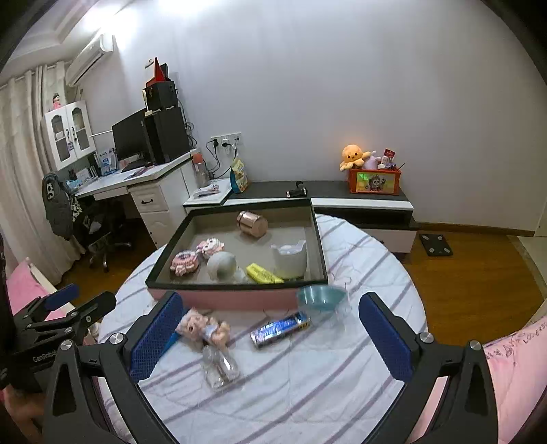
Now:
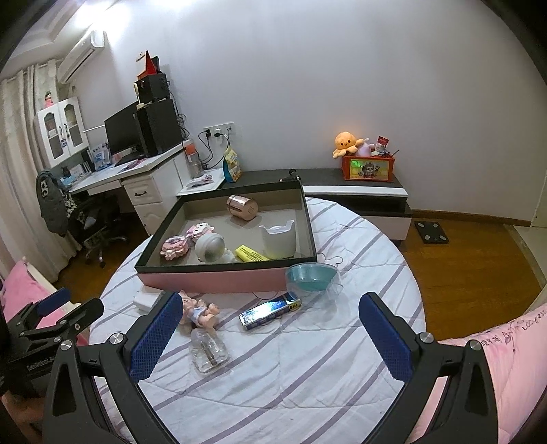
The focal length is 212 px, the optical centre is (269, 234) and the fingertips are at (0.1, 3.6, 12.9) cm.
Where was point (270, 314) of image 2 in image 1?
[281, 333]
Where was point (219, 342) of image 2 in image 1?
[230, 360]
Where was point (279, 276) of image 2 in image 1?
[290, 297]
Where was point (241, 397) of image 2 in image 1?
[252, 412]
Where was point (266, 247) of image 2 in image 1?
[277, 267]
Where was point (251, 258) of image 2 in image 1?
[262, 276]
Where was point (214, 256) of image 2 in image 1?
[225, 275]
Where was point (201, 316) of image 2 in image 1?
[213, 335]
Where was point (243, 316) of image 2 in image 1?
[254, 334]
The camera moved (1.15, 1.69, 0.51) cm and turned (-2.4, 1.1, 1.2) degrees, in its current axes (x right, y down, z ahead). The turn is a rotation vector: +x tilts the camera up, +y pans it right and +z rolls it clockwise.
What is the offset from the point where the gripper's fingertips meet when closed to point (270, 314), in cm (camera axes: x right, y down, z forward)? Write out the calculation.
Match in image 1: (281, 333)
Lens distortion: small
Corrected for the turn = (281, 333) rotated by (2.4, -1.1, -1.2) degrees = (279, 322)
Parallax in x = 279 - 270 = 9 px, too small to triangulate
Estimated depth ≈ 25.2 cm
Right of the camera ≈ 0.2 cm
Down from the camera ≈ 10.1 cm
From the fingertips = (right, down, depth) - fingertips = (0.2, 10.1, 25.2) - (0.1, 3.6, 12.9) = (0.1, 6.5, 12.3) cm
Between the fingers? no
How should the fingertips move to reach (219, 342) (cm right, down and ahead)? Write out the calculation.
Match in image 1: (230, 360)
Lens distortion: too large to triangulate
Estimated depth ≈ 23.6 cm
Right of the camera ≈ -6.3 cm
Down from the camera ≈ 13.6 cm
From the fingertips = (right, down, depth) - fingertips = (-6.3, 13.6, 23.6) - (0.1, 3.6, 12.9) = (-6.4, 10.0, 10.7) cm
Between the fingers? no
